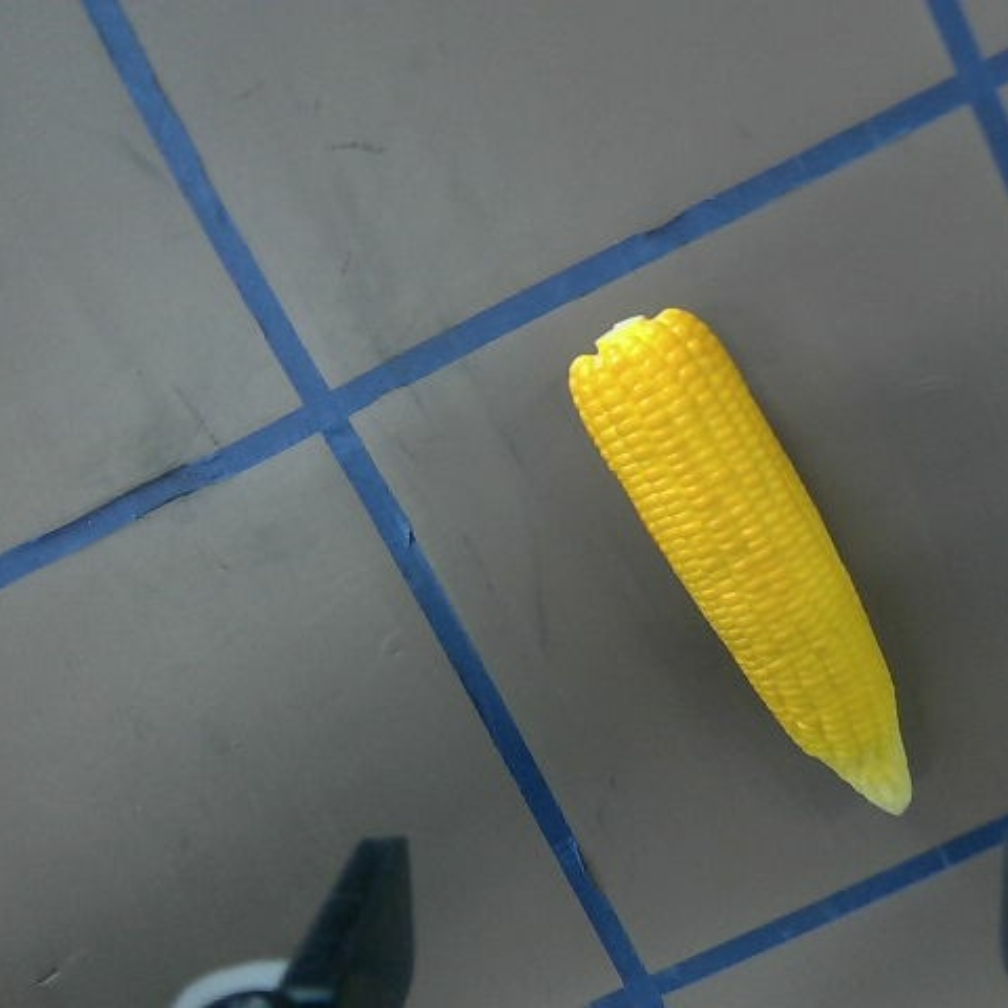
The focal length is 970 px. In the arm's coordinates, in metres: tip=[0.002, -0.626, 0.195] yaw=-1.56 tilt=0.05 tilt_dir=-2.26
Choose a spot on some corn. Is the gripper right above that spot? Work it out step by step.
Corn: at (670, 414)
Where the gripper would land: (636, 595)
Error right in the picture ≈ 0.009 m
Error up in the picture ≈ 0.066 m
Picture right, in the arm's axes = (cos(yaw), sin(yaw)) = (cos(-1.56), sin(-1.56)) = (0.011, -1.000)
Picture up, in the arm's axes = (-sin(yaw), cos(yaw)) = (1.000, 0.011)
Move = error right · picture right + error up · picture up = 0.009 · (0.011, -1.000) + 0.066 · (1.000, 0.011) = (0.066, -0.008) m
Goal = tip + move = (0.002, -0.626) + (0.066, -0.008) = (0.068, -0.634) m
Length of the move = √(0.066² + (-0.008)²) = 0.066 m
Lined up (within 0.02 m)? 0.066 ≥ 0.02, so no
